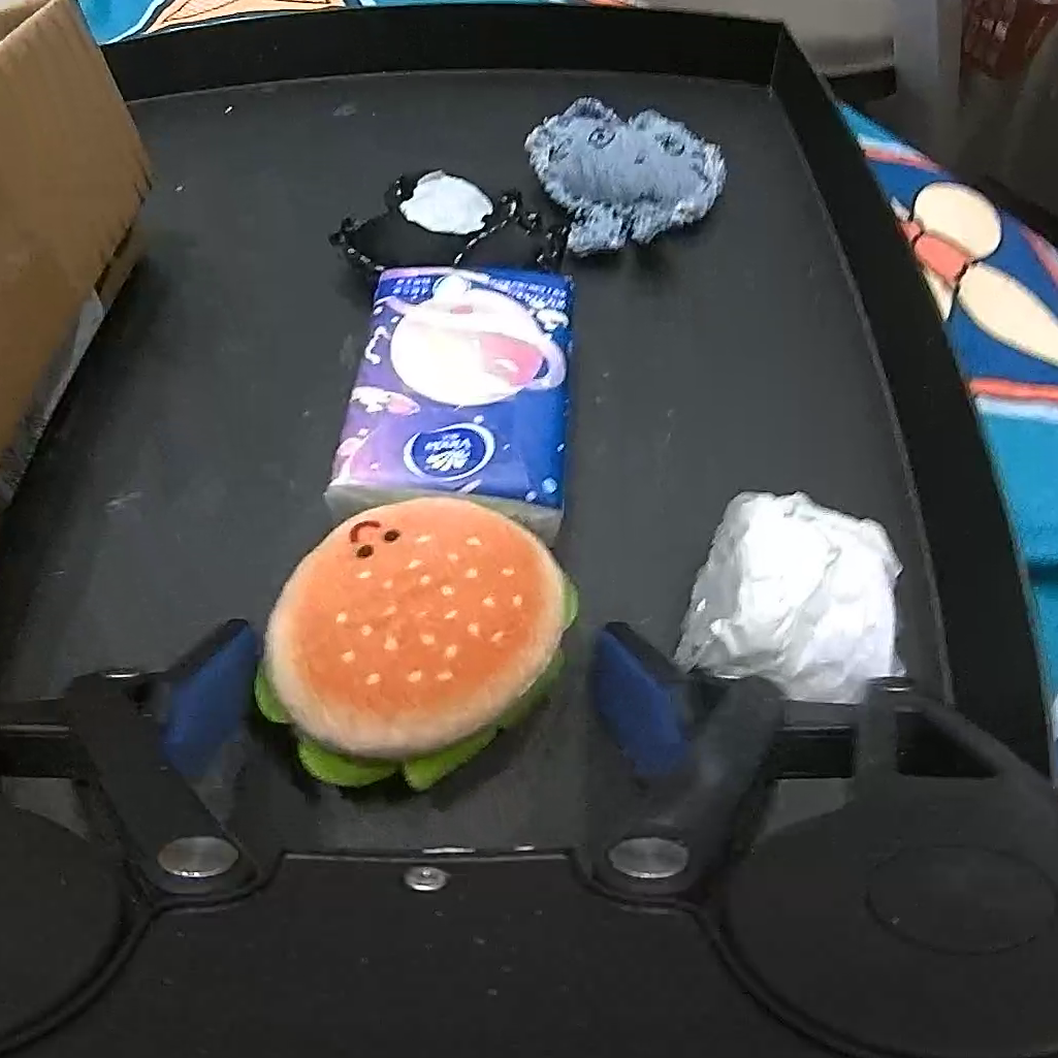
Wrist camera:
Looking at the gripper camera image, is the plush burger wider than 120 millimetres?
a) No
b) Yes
a
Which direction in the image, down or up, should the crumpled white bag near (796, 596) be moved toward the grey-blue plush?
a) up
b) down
a
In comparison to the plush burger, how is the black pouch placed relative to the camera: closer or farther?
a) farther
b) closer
a
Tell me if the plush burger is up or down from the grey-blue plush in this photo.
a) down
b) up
a
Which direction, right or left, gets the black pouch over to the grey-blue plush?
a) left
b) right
b
